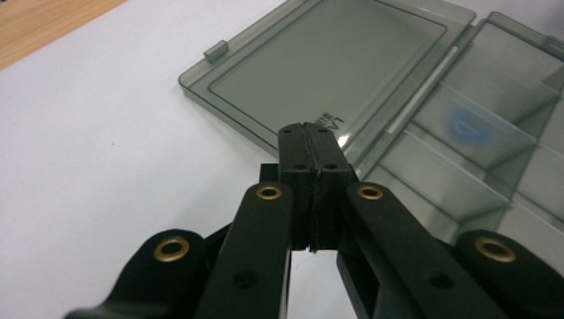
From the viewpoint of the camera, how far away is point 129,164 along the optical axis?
7.13 inches

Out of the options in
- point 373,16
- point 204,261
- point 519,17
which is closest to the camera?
point 204,261

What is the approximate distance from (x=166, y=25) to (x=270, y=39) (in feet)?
0.28

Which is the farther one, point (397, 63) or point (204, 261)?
point (397, 63)

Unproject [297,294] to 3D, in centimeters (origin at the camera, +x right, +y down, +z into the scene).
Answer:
(0.8, 7.3, 15.7)

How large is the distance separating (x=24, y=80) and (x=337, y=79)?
22.6 centimetres

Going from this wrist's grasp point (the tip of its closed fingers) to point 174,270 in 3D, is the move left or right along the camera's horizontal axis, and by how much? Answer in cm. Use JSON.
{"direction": "left", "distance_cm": 3.1}

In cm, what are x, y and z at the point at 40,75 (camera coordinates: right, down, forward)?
(-17.2, -6.0, 20.4)

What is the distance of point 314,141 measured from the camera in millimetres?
104

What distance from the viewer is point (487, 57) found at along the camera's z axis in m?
0.20

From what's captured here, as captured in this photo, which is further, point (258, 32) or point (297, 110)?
point (258, 32)

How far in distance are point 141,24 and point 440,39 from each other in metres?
0.26

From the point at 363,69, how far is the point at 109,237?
21.5cm

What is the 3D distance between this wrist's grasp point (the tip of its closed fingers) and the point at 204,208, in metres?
0.09

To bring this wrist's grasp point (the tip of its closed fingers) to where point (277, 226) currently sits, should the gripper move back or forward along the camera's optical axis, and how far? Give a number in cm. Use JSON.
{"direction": "back", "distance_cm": 4.6}

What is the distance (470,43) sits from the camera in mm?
200

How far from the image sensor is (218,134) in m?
0.20

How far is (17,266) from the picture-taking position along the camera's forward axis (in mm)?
150

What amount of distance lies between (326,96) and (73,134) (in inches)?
6.90

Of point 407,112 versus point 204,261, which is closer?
point 204,261

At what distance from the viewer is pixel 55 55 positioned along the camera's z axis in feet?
0.70

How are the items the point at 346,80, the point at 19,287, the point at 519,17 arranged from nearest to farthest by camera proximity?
the point at 19,287 < the point at 346,80 < the point at 519,17

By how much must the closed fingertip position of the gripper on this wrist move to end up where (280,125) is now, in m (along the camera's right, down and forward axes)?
(-0.011, -0.026, 0.092)

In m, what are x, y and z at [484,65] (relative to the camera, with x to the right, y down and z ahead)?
(0.142, -0.066, 0.201)

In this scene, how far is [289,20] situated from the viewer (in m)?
0.26

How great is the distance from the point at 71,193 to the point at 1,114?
0.08 m

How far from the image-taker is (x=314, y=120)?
8.24 inches
